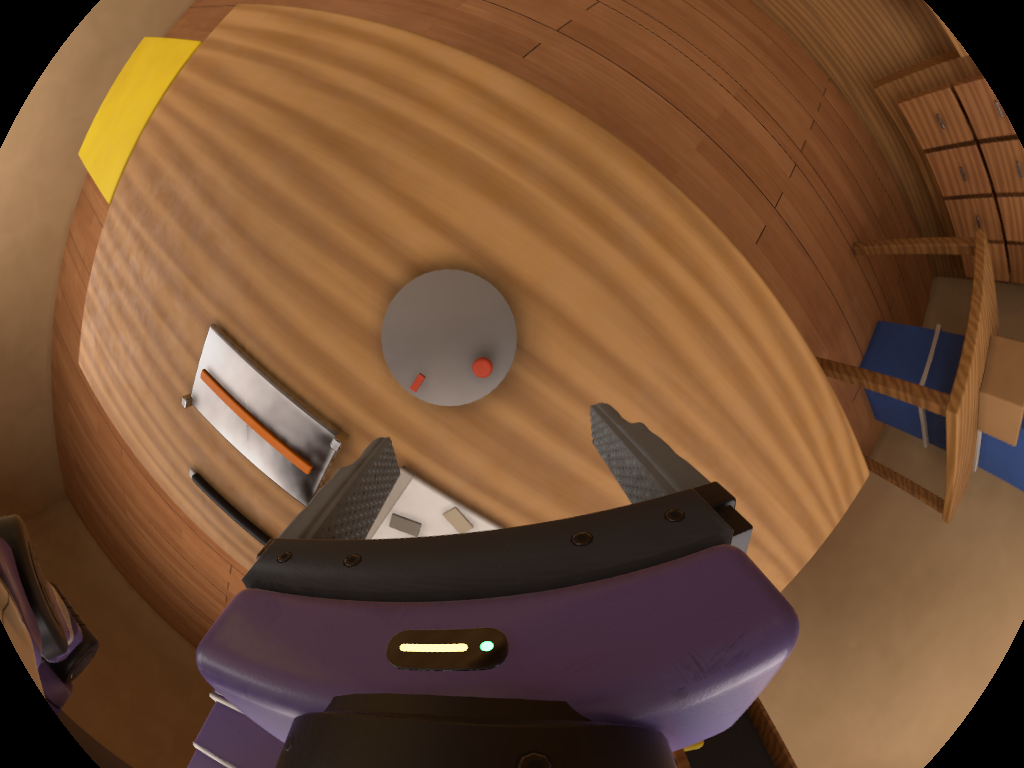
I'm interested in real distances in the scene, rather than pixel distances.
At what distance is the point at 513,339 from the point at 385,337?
0.13 meters

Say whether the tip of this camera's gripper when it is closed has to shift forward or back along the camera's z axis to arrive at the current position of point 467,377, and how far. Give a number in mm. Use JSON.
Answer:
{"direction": "forward", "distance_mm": 161}

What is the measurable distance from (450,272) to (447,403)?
13.4 cm

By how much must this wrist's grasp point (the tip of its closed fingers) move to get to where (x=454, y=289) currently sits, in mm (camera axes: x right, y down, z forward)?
(-46, -125, 141)

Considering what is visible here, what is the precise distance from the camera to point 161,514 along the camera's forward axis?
50.86 inches

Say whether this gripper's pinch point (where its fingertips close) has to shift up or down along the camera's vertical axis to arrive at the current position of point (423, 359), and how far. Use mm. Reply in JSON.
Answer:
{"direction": "up", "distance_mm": 57}

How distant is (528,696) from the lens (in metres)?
0.03

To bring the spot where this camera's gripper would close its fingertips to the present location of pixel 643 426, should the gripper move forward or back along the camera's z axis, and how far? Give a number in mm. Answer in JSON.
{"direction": "back", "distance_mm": 45}

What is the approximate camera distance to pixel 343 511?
0.11m

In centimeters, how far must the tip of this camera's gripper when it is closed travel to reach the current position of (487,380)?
16.7

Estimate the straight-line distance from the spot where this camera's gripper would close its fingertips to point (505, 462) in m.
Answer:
0.22

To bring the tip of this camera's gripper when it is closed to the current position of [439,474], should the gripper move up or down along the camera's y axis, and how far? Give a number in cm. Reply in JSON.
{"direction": "down", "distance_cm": 7.7}

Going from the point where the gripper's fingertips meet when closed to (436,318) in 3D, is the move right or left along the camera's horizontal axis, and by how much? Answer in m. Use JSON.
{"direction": "left", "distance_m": 0.064}

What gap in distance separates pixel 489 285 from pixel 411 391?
0.14 m

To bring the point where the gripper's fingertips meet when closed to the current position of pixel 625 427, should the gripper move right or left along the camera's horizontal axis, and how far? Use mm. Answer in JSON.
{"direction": "right", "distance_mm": 60}

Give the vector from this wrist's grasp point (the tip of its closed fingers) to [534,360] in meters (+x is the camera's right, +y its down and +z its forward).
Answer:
(0.035, -0.057, 0.182)

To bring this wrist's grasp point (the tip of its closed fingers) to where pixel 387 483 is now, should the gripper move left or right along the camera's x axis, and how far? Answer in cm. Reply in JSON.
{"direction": "left", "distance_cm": 5.3}

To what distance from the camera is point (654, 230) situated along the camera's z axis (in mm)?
335

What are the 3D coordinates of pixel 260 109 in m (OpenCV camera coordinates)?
(-0.354, -0.386, 0.269)

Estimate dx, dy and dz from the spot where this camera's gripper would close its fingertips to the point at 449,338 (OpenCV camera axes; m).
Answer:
(-0.051, -0.077, 0.151)
